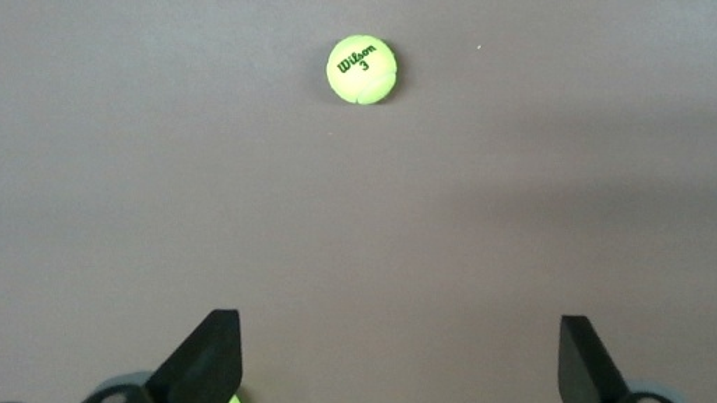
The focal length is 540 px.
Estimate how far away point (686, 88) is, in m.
0.58
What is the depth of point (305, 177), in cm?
59.1
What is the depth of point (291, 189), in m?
0.59
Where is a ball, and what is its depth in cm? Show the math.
Position in the image: (361, 69)
Endpoints: (326, 70), (397, 70)
Size in pixels = 397 - 326 = 71 px
Actual size ≈ 6.9 cm
Distance = focal length · actual size / size in pixels = 540 · 6.9 / 71 = 52.5 cm
